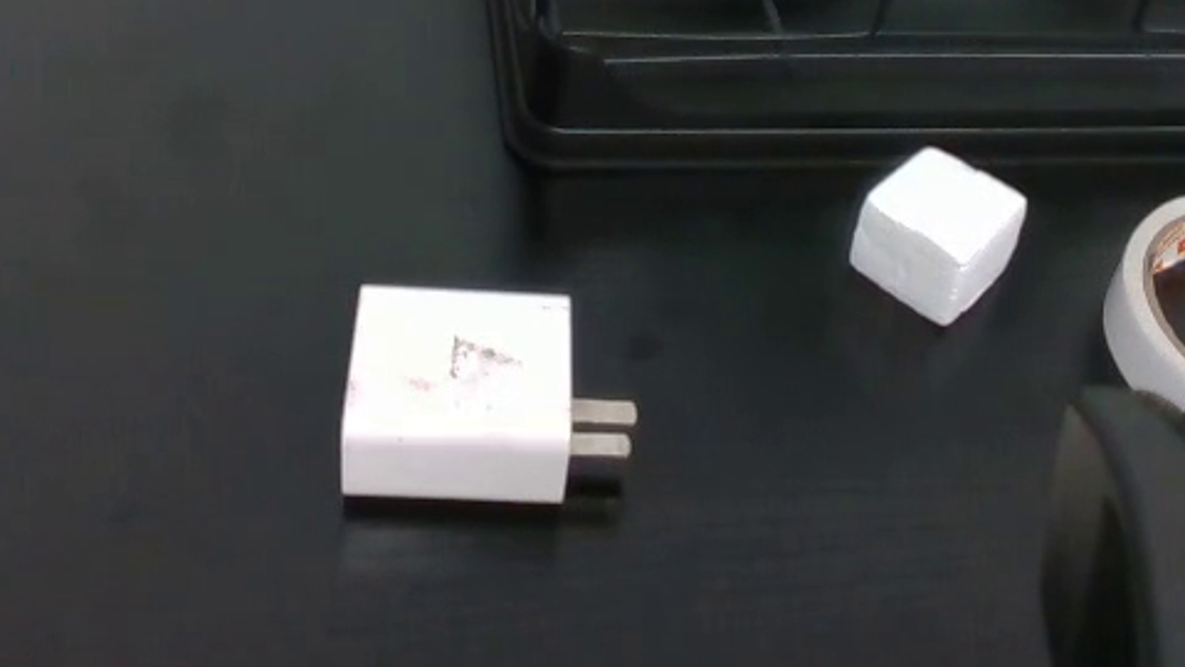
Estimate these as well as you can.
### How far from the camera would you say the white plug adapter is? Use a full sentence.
The camera's distance to the white plug adapter comes out to 34.3 centimeters.

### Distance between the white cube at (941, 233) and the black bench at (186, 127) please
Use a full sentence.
The white cube and the black bench are 22.2 centimeters apart.

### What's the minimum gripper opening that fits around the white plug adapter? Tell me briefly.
Measured across, the white plug adapter comes to 5.0 centimeters.

